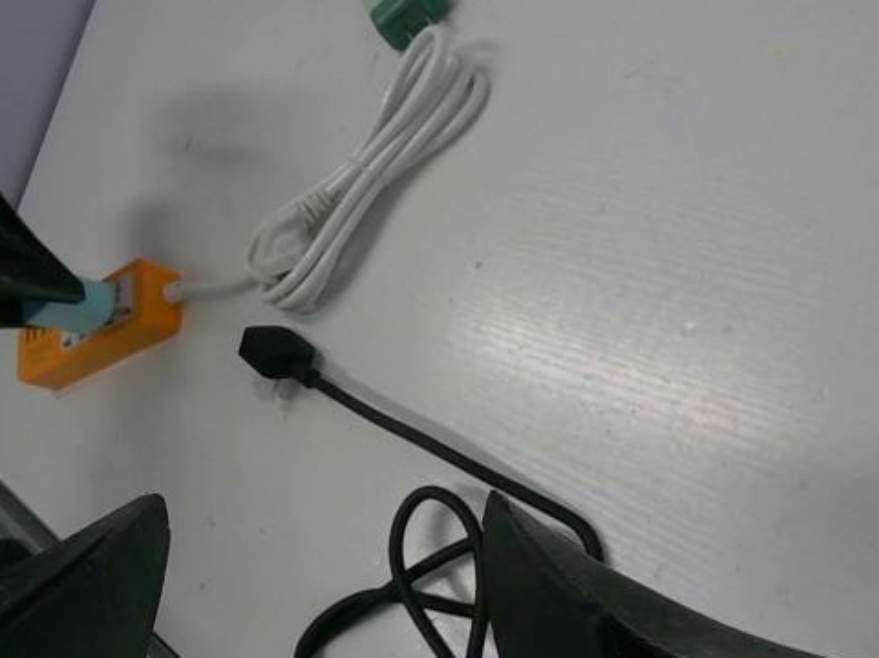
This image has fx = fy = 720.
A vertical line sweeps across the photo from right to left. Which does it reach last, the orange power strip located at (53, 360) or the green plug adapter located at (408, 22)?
the orange power strip
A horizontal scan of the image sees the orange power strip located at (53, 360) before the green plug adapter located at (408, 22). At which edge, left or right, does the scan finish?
right
